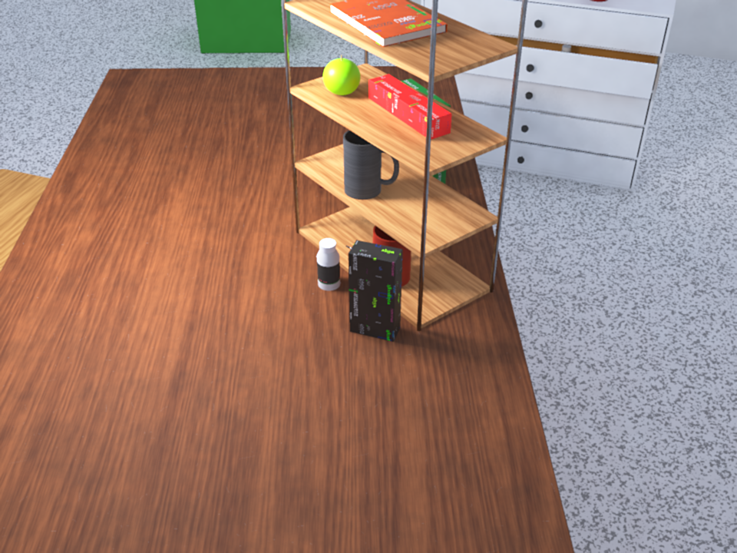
1. Find the distance between the bottle at [328, 265] and the box at [408, 105].
34 centimeters
2. what depth is the book at [387, 20] at
134 centimeters
3. Distance of pixel [325, 235] from the lens?
172 centimeters
4. Is the mug at [364, 167] out past 90 centimeters from the camera?
yes
5. From the camera, how far is the box at [408, 105]?
140 centimeters
